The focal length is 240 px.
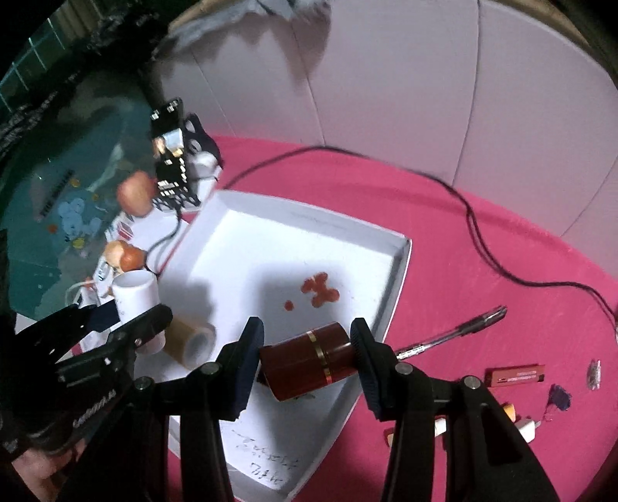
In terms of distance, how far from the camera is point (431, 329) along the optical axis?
0.204m

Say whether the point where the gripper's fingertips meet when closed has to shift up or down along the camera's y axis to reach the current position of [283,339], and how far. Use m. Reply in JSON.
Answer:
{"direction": "down", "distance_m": 0.044}

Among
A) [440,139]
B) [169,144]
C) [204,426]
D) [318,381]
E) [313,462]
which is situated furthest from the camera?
[169,144]

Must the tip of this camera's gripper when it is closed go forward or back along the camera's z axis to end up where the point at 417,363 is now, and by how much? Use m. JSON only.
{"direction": "forward", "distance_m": 0.065}

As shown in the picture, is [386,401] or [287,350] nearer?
[386,401]

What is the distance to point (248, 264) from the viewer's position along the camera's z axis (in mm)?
281

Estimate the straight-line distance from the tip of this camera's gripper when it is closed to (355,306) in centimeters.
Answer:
11.4

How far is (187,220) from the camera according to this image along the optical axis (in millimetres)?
345

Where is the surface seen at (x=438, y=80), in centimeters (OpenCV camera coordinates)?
(13.1, -17.9, 15.8)

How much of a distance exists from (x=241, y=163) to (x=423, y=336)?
0.367 m

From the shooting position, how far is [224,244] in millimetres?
303

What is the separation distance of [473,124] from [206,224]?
351 millimetres

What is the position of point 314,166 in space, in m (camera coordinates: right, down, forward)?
(0.011, -0.137, 0.326)

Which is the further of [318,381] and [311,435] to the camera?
[311,435]

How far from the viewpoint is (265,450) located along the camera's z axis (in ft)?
0.609

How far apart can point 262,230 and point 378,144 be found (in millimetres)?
192

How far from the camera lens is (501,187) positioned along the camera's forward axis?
0.693 feet

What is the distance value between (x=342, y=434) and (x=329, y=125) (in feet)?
1.216

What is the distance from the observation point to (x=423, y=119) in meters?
0.211

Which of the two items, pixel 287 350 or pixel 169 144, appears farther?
pixel 169 144

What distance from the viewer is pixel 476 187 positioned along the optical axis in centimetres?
24.0

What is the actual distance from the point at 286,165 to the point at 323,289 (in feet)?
0.667

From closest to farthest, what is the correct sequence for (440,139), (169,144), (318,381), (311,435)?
(318,381), (311,435), (440,139), (169,144)

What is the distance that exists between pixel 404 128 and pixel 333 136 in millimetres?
108

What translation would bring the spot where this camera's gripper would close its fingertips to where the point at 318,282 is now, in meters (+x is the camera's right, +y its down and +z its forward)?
(0.012, -0.013, 0.122)

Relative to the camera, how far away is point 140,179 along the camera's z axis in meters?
0.338

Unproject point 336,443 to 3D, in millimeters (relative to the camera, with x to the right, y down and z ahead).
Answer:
(29, 176, 179)
